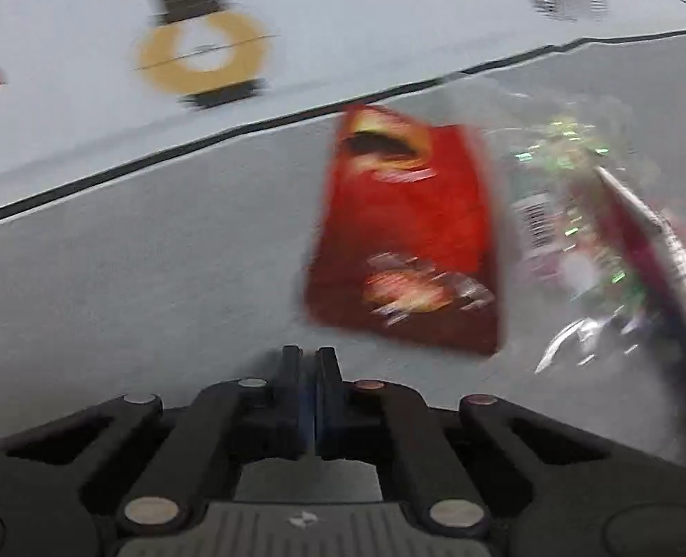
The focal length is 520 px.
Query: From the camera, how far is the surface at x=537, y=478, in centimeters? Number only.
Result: 6.9
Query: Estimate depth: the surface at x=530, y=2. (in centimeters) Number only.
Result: 28.2
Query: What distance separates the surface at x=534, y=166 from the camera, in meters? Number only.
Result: 0.225
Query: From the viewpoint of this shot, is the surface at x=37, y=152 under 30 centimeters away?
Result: Yes.
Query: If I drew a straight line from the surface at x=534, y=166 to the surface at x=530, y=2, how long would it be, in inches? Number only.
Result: 5.5
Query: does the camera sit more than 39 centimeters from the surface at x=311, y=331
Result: No.
